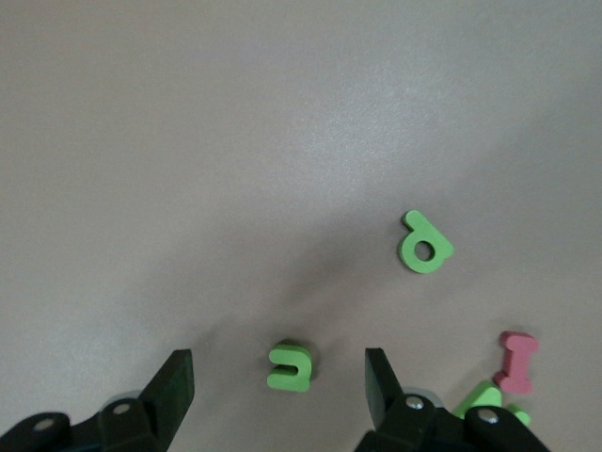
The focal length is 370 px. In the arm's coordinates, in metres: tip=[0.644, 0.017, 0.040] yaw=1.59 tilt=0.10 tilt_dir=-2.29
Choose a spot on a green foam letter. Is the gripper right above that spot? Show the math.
Green foam letter: pixel (289, 366)
Where the gripper would land: (289, 328)
Gap right in the picture ≈ 0.000 m
Gap up in the picture ≈ -0.023 m
Picture right, in the arm's axes = (cos(yaw), sin(yaw)) = (cos(1.59), sin(1.59)) = (-0.019, 1.000)
Picture up, in the arm's axes = (-sin(yaw), cos(yaw)) = (-1.000, -0.019)
Move = gap right × picture right + gap up × picture up = 0.000 × (-0.019, 1.000) + (-0.023) × (-1.000, -0.019) = (0.023, 0.000) m
Target = tip + move = (0.644, 0.017) + (0.023, 0.000) = (0.667, 0.017) m
Distance to move = √(0.023² + 0.000²) = 0.023 m
Lined up (within 0.02 m)? 0.023 ≥ 0.02, so no
